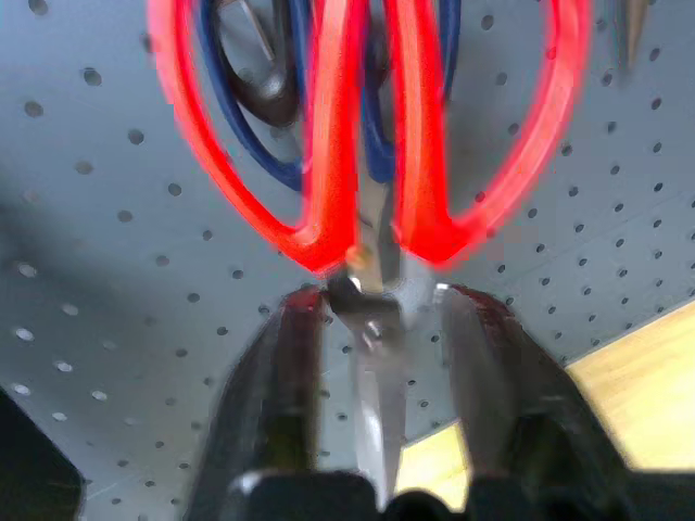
Tell me the distance from the viewpoint to the point at 144,454. 10.0 inches.
How far back from the lens is the point at 78,125? 6.2 inches.
Need depth of the point at 55,384 from the camera. 8.5 inches.
Report the depth value at the point at 59,190. 6.6 inches.
